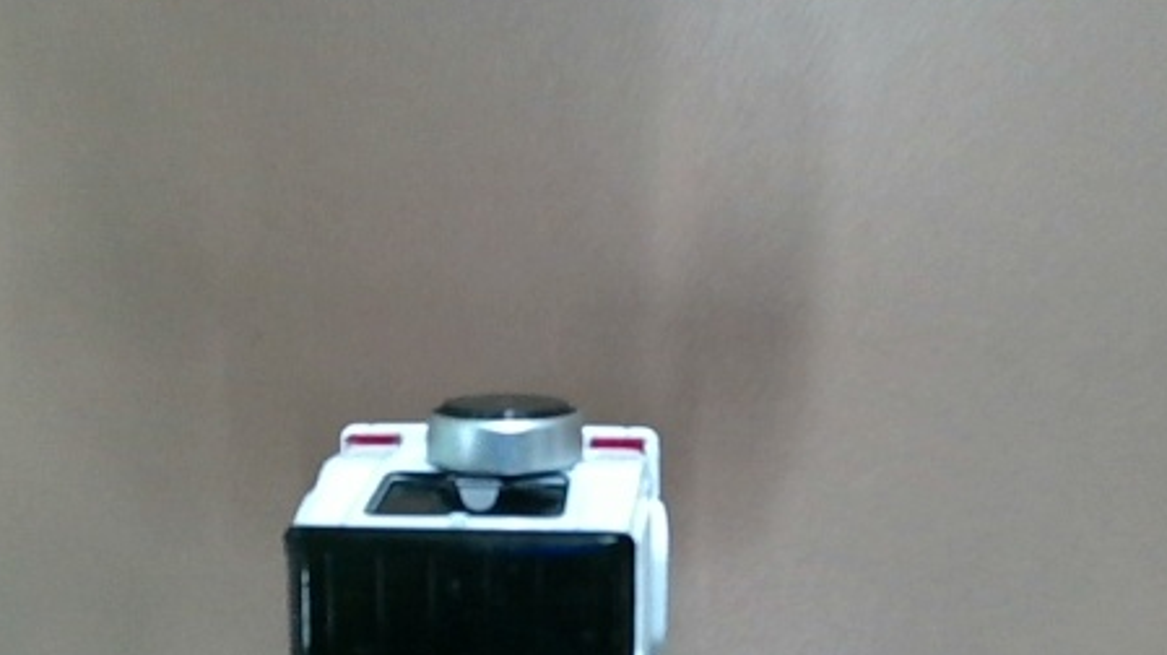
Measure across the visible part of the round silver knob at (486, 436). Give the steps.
Physical span ≈ 2.0 cm
Opposite edges: (430, 436), (580, 436)
Span in the image = 580 - 430 = 150 px
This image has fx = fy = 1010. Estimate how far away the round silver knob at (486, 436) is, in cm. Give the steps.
Depth = focal length * physical span / span in the image = 1010 * 2.0 / 150 = 13.5 cm
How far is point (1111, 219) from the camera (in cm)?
17.6
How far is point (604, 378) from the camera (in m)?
0.183
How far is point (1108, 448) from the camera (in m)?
0.181
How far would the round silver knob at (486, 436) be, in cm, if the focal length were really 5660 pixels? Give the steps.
Depth = focal length * physical span / span in the image = 5660 * 2.0 / 150 = 75.5 cm
